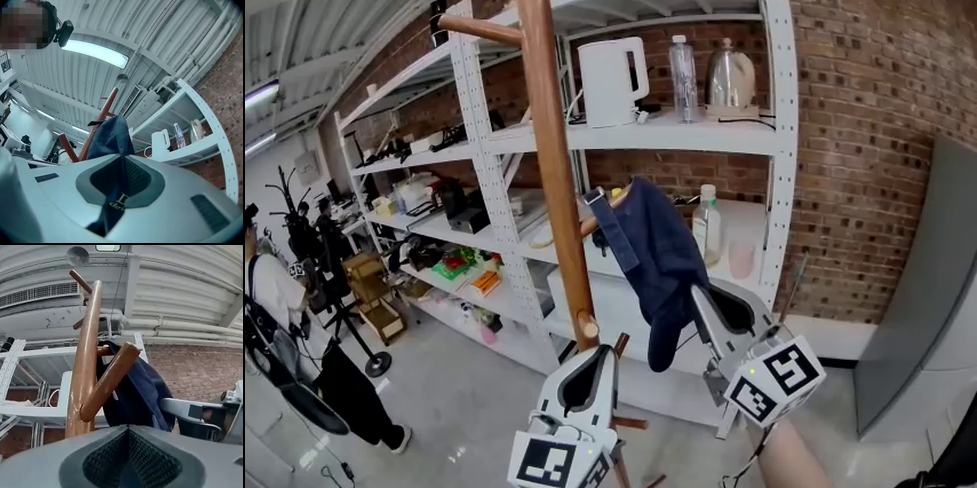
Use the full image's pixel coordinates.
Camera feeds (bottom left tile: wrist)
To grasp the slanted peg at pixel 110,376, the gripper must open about 18 mm.
